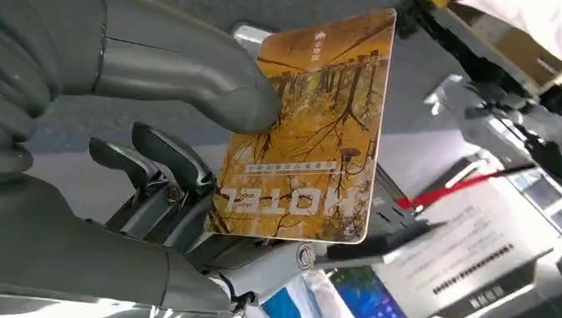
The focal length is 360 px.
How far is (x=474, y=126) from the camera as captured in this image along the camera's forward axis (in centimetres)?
267.0

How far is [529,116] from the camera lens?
138.4cm

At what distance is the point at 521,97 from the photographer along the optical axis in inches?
55.69

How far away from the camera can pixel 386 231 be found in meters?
1.064

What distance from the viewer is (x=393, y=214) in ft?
3.803
